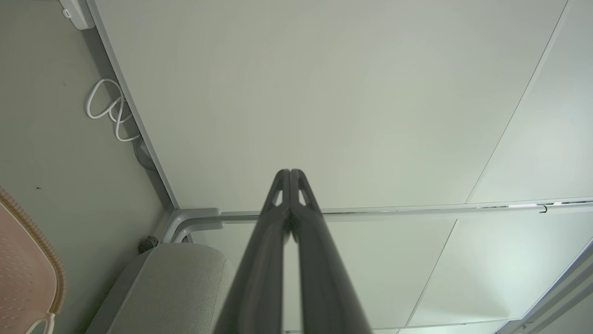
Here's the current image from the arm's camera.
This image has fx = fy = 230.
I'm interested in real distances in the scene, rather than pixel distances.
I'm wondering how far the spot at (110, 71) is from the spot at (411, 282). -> Approx. 158.2 cm
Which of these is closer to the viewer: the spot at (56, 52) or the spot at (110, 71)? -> The spot at (56, 52)
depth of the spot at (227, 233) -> Approx. 100.1 cm
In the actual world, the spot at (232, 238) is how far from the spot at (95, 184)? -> Approx. 56.9 cm
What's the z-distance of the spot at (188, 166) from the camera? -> Approx. 79.3 cm
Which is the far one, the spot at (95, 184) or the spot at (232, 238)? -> The spot at (232, 238)
